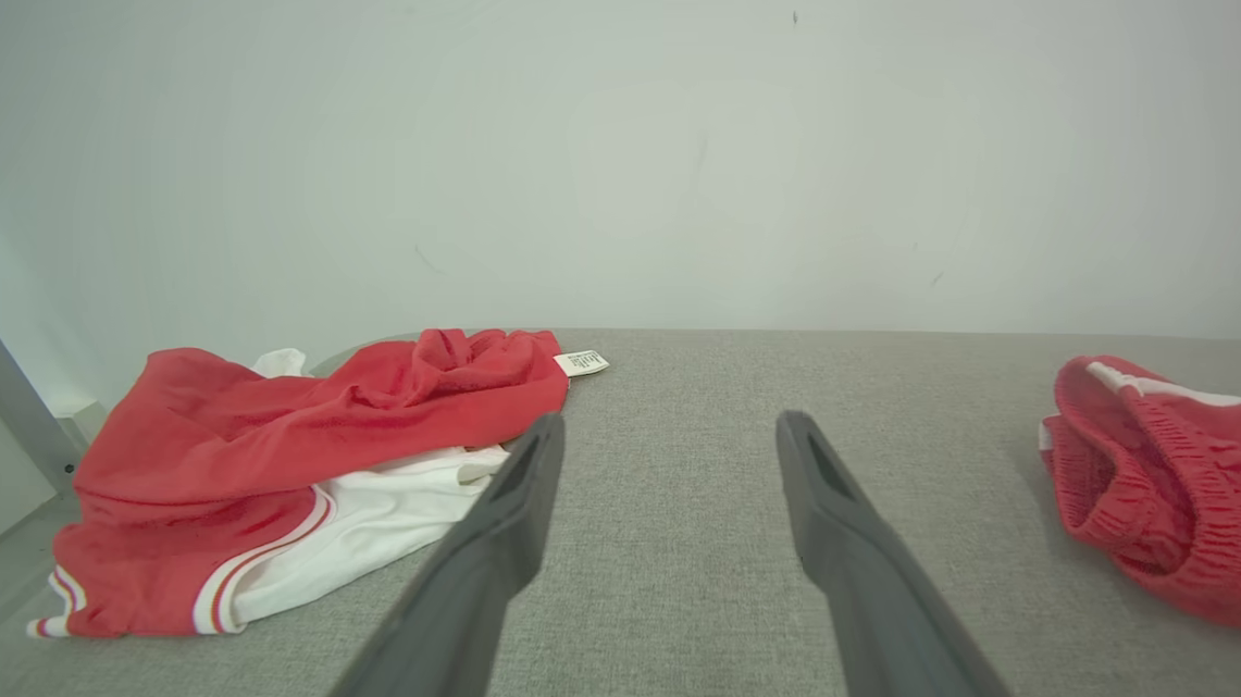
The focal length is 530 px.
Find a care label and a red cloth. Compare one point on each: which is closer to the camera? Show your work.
Care label: pixel (583, 362), depth: about 37.1 cm
Red cloth: pixel (1207, 487), depth: about 19.2 cm
Comparison: 19.2 < 37.1
Closer: red cloth
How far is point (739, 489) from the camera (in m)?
0.265
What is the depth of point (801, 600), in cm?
21.3
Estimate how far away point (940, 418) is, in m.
0.315
